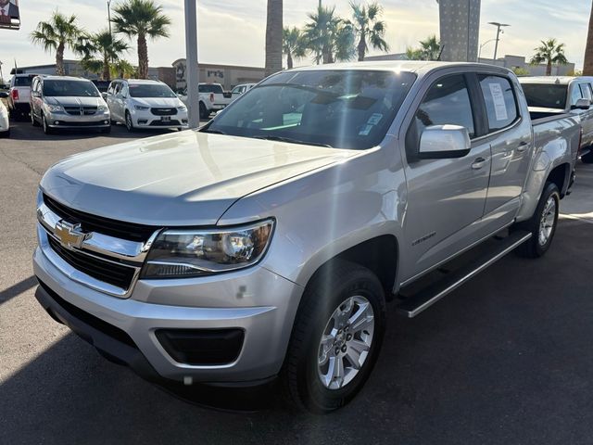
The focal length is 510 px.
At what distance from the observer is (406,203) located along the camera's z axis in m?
2.99

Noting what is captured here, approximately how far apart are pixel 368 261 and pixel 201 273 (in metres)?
1.18

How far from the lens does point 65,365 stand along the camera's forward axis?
320 centimetres

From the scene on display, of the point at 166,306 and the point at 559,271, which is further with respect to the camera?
the point at 559,271

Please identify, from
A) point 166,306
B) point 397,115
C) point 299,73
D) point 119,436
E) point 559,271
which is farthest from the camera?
point 559,271

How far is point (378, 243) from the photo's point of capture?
296 centimetres

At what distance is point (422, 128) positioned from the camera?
331cm

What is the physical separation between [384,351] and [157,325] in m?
1.82

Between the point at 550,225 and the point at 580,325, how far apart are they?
1915 mm

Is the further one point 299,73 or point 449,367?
point 299,73

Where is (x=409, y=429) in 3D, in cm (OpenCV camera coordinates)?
(59, 108, 269)

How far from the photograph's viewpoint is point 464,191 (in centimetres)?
360

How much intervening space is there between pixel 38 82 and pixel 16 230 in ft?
40.0

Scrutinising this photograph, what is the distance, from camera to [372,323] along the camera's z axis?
2.94 metres

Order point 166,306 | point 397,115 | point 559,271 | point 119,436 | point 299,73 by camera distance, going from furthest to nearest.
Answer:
1. point 559,271
2. point 299,73
3. point 397,115
4. point 119,436
5. point 166,306

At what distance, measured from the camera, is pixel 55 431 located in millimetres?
2621

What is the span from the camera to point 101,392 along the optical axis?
2.96 metres

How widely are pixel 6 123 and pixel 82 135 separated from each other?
211 cm

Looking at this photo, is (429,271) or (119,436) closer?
(119,436)

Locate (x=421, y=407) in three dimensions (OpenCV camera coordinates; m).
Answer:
(0.70, 1.03, 2.88)

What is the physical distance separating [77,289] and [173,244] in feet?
2.15

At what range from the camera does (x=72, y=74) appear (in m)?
51.4

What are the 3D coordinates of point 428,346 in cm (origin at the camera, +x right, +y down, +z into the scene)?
(92, 86, 359)
